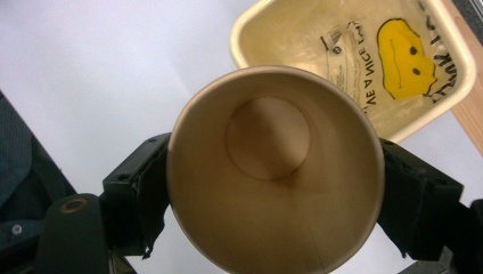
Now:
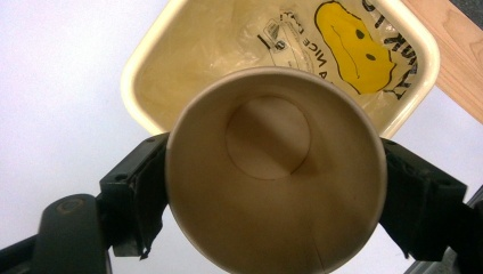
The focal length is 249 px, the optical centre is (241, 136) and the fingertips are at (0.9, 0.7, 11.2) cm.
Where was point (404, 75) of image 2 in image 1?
[443, 87]
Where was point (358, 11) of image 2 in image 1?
[419, 29]
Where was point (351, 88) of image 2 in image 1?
[389, 96]
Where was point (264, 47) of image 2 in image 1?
[323, 48]
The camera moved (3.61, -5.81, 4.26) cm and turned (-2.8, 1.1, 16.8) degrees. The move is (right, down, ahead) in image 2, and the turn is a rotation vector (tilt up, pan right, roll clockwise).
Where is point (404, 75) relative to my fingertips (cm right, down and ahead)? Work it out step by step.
Same point in image 1: (443, 87)
Lens distortion: small
Corrected for the turn = (443, 87) rotated by (2.8, -1.1, -16.8) degrees = (414, 19)
Parallax in y = 19 - 75 = -56 px
Pixels from centre = 19 - 136 = -117 px
Depth = (focal length × move down - pixels from centre × move ahead) / parallax = (249 × (-5.81) - (-117) × 4.26) / (-56) = (-1446.69 - (-498.42)) / (-56) = -948.27 / (-56) = 16.9 cm
Right of the camera ≈ 11.2 cm
Down from the camera ≈ -4.2 cm
From the fingertips = (right, down, depth) - fingertips = (11.2, -4.2, 16.9) - (0.9, 0.7, 11.2) = (10.3, -4.9, 5.7) cm
Is that point where the fingertips would close? no
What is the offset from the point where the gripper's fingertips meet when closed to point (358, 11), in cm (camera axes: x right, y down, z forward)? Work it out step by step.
Same point in image 1: (419, 29)
Lens distortion: small
Corrected for the turn = (419, 29) rotated by (2.8, -1.1, -16.8) degrees = (376, -32)
Parallax in y = -32 - 11 = -43 px
Pixels from centre = -32 - 136 = -168 px
Depth = (focal length × move down - pixels from centre × move ahead) / parallax = (249 × (-5.81) - (-168) × 4.26) / (-43) = (-1446.69 - (-715.68)) / (-43) = -731.01 / (-43) = 17.0 cm
Right of the camera ≈ 8.2 cm
Down from the camera ≈ -8.6 cm
From the fingertips = (right, down, depth) - fingertips = (8.2, -8.6, 17.0) - (0.9, 0.7, 11.2) = (7.3, -9.3, 5.8) cm
Is that point where the fingertips would close? no
